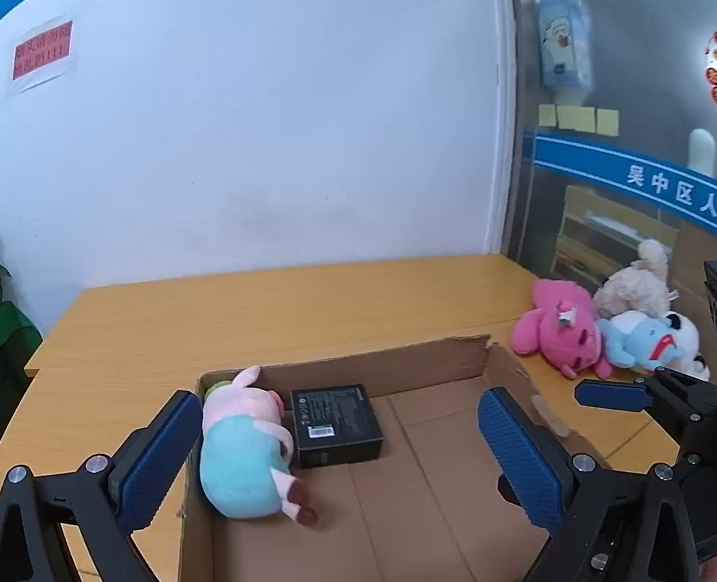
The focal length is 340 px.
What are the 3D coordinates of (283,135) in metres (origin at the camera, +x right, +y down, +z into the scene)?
(-0.190, -0.402, 0.779)

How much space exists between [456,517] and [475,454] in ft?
0.33

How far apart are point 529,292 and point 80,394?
1080 millimetres

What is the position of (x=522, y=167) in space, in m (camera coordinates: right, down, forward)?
(0.568, -0.421, 0.994)

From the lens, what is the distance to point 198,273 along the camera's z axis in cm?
86.9

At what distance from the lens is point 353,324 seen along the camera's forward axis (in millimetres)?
683

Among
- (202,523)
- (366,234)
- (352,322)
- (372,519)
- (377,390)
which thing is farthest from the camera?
(366,234)

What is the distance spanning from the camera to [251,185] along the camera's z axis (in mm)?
814

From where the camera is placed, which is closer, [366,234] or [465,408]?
[465,408]

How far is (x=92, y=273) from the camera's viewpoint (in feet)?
2.48

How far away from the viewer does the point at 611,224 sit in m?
0.73

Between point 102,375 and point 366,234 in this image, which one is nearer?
point 102,375

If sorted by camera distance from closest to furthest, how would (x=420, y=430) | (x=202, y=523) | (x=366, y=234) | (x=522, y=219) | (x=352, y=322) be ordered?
1. (x=202, y=523)
2. (x=420, y=430)
3. (x=352, y=322)
4. (x=366, y=234)
5. (x=522, y=219)

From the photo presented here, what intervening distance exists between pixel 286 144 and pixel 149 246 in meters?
0.47

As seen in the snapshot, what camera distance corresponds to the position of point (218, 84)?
66.8 centimetres

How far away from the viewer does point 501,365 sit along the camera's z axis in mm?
488

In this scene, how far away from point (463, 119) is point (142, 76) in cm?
92.0

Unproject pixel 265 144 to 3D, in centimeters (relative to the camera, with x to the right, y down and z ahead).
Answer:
(-23.4, -37.8, 77.7)

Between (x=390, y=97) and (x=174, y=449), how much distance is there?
94.3 centimetres

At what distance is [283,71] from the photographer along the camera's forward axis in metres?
0.70

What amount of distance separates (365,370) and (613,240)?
80.4 cm

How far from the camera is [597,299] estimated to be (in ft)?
2.28
